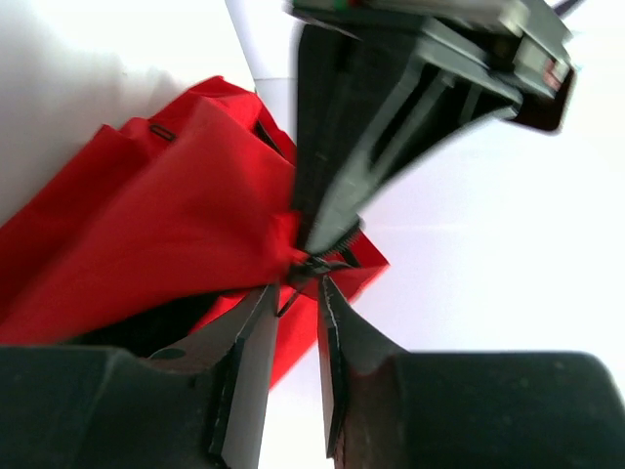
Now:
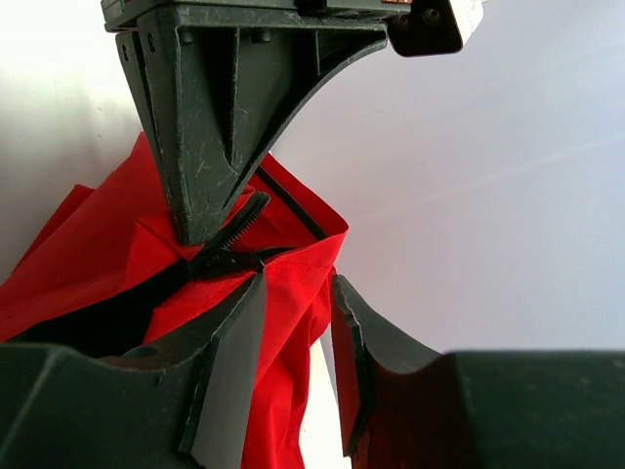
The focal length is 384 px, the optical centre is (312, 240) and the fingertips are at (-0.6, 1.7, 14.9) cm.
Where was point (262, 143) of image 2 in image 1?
[392, 172]
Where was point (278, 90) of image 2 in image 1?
[418, 128]
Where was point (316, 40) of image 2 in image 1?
[469, 94]
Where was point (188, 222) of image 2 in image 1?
[317, 230]
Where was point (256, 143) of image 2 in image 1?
[388, 170]
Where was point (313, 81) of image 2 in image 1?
[449, 130]
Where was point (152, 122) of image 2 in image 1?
[320, 125]
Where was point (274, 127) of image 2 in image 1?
[403, 161]
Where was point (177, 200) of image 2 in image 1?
[315, 207]
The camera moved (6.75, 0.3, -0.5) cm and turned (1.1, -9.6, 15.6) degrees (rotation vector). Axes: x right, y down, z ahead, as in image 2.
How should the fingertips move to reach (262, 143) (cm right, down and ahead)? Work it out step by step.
Same point in image 1: (392, 172)
Lens distortion: small
Without the rotation = (392, 172) rotated by (-1.1, 9.6, -15.6) degrees = (439, 148)
Disparity in x = 439 − 262 = 177 px
Pixels from centre = 439 − 312 = 127 px
Depth = (focal length × move right − pixels from centre × move ahead) / disparity = (384 × 6.75 − 127 × (-0.5)) / 177 = (2592 − (-63.5)) / 177 = 2655.5 / 177 = 15.0 cm
Right of the camera = (x − centre x) × depth / focal length = (262 − 312) × 15.0 / 384 = -2.0 cm
Down from the camera = (y − centre y) × depth / focal length = (143 − 240) × 15.0 / 384 = -3.8 cm
From the fingertips = (right, down, depth) − fingertips = (-2.0, -3.8, 15.0) − (-0.6, 1.7, 14.9) = (-1.4, -5.5, 0.1) cm
Between the fingers? no
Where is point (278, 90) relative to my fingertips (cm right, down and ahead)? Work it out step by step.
Same point in image 1: (418, 128)
Lens distortion: small
Without the rotation = (418, 128) rotated by (-1.1, 9.6, -15.6) degrees = (454, 95)
Disparity in x = 454 − 278 = 176 px
Pixels from centre = 454 − 312 = 142 px
Depth = (focal length × move right − pixels from centre × move ahead) / disparity = (384 × 6.75 − 142 × (-0.5)) / 176 = (2592 − (-71)) / 176 = 2663 / 176 = 15.1 cm
Right of the camera = (x − centre x) × depth / focal length = (278 − 312) × 15.1 / 384 = -1.3 cm
Down from the camera = (y − centre y) × depth / focal length = (90 − 240) × 15.1 / 384 = -5.9 cm
From the fingertips = (right, down, depth) − fingertips = (-1.3, -5.9, 15.1) − (-0.6, 1.7, 14.9) = (-0.7, -7.6, 0.2) cm
Between the fingers? no
